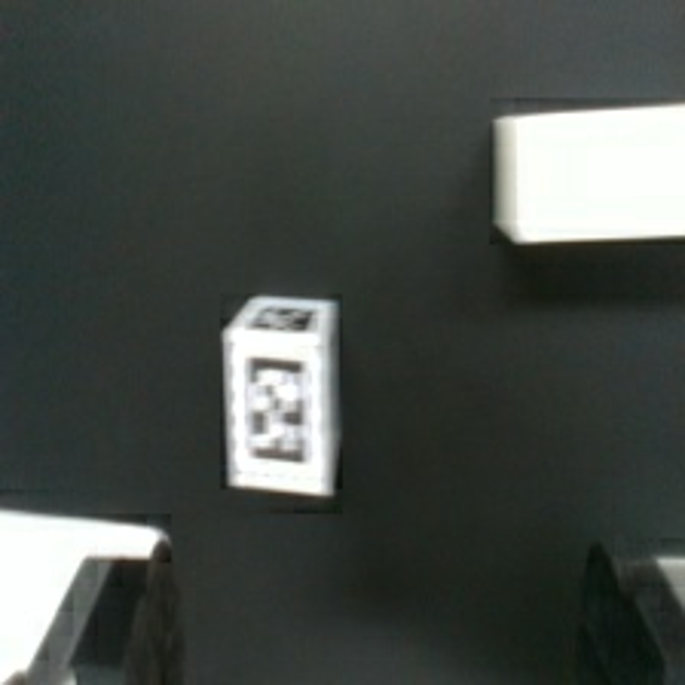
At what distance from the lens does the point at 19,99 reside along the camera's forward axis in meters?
0.18

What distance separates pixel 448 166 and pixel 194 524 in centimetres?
12.6

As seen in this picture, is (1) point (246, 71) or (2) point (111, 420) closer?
(1) point (246, 71)

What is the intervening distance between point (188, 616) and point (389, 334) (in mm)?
109

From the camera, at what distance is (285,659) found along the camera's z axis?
198mm

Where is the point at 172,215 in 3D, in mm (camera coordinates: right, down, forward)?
(-65, -25, 180)

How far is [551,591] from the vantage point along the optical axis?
178 mm

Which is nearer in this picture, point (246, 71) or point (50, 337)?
point (246, 71)

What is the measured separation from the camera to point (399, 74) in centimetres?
16.3

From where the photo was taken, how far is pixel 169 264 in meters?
0.18

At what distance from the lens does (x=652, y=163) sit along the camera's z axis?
12.8cm

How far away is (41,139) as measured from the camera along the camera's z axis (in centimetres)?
18.4

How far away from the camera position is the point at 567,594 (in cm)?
17.7

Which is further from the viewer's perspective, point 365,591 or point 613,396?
point 365,591

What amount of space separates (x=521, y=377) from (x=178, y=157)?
0.430 feet

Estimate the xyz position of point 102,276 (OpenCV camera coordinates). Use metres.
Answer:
(-0.095, -0.013, 0.188)

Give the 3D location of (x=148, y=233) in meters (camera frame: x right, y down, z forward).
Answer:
(-0.075, -0.022, 0.183)

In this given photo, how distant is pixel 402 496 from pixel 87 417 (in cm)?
12.8

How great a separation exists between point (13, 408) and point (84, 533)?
41mm

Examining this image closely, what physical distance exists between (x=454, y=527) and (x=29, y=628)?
7.43 inches

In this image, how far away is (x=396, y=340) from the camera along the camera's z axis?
0.17 metres
